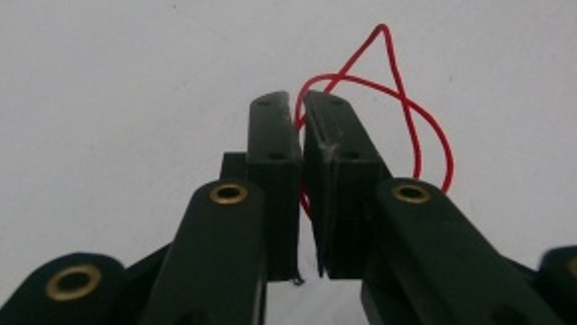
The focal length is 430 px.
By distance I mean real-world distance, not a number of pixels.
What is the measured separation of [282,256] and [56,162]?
0.456 ft

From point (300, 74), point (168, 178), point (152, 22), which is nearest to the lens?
point (168, 178)

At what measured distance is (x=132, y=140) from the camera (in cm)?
18.7

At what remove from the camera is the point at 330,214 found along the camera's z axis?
0.287 ft

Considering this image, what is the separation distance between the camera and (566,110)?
17.8 centimetres

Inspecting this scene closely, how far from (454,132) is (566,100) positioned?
0.161 feet

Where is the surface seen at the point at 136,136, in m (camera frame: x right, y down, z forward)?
(-0.067, -0.011, 0.188)

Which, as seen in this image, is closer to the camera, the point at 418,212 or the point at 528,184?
the point at 418,212

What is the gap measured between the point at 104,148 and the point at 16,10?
12.5cm

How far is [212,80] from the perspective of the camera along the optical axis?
20.1cm

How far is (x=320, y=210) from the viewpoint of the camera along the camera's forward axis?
0.092 metres

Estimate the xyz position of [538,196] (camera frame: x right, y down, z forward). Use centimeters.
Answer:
(9.0, 1.2, 16.0)

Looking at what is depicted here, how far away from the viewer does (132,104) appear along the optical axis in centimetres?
19.8

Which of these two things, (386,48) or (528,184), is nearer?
(528,184)

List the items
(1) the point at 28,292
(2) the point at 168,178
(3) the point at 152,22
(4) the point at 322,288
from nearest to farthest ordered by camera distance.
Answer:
(1) the point at 28,292 → (4) the point at 322,288 → (2) the point at 168,178 → (3) the point at 152,22

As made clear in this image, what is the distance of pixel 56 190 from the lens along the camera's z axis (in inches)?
6.95

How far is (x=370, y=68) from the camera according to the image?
0.197m

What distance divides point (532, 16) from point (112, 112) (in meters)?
0.201

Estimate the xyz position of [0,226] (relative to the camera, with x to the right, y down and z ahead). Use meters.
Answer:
(-0.116, 0.026, 0.170)

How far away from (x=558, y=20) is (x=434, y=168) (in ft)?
0.338

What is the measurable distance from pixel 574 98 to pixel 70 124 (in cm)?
21.7

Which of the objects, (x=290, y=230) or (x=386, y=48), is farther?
(x=386, y=48)

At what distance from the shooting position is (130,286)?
6.5 centimetres
